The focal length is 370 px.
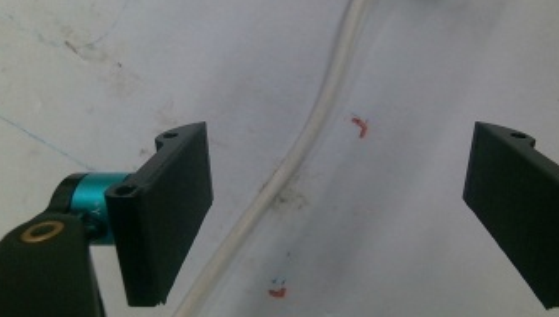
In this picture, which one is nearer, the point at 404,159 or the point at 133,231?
the point at 133,231

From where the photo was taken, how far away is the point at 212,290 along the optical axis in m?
0.202

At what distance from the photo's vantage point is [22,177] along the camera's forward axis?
224mm

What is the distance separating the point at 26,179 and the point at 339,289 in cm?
19.0

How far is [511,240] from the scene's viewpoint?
0.284 feet

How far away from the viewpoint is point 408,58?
0.183 meters

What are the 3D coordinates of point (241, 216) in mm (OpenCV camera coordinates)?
(-20, 31, 199)

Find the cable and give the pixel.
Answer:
(320, 127)

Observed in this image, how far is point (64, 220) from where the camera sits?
0.073m

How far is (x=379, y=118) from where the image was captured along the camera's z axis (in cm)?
18.6

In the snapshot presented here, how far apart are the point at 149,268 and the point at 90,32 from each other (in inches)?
7.42

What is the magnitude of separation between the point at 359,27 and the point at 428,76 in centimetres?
4.4

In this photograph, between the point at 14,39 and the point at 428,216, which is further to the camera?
the point at 14,39

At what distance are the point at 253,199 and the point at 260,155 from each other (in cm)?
2.4

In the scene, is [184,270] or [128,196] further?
[184,270]

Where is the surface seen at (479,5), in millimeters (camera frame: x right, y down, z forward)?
(103, -78, 177)

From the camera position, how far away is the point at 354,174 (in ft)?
0.618

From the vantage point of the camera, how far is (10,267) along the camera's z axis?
6.2cm
